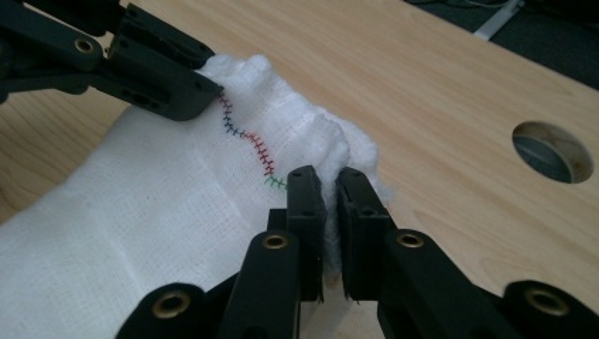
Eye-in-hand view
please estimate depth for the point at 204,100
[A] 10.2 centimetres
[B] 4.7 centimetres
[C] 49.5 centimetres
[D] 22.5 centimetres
A
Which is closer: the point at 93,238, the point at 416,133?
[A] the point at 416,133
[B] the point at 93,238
B
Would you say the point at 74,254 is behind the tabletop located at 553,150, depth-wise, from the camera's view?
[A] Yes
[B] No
B
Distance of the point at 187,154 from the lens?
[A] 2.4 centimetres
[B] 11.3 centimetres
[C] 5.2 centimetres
B
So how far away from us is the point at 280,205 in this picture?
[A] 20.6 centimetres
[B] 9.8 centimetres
B
